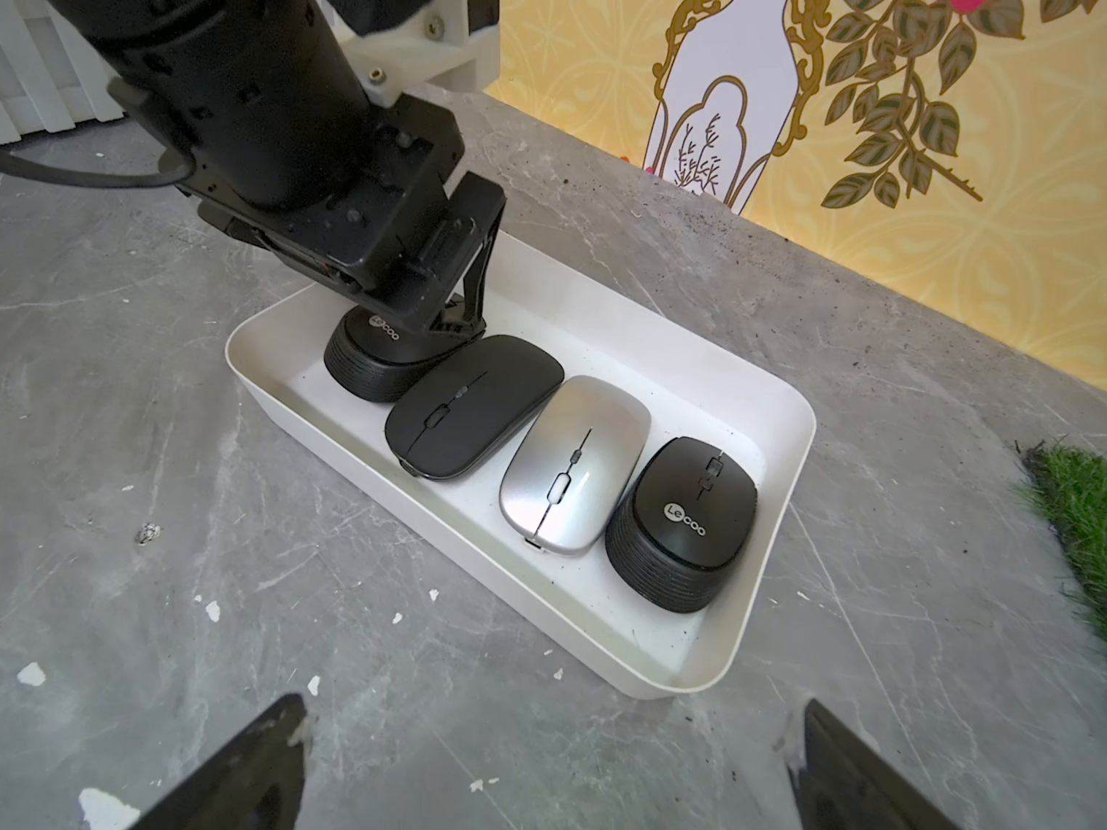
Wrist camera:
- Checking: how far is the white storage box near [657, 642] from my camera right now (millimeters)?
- 225 mm
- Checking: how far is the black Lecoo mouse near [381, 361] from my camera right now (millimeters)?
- 269 mm
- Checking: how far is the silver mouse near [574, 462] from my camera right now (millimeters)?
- 253 mm
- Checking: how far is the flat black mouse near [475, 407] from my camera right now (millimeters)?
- 273 mm
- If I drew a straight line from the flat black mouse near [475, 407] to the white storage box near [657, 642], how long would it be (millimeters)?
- 144 mm
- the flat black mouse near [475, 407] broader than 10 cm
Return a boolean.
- false
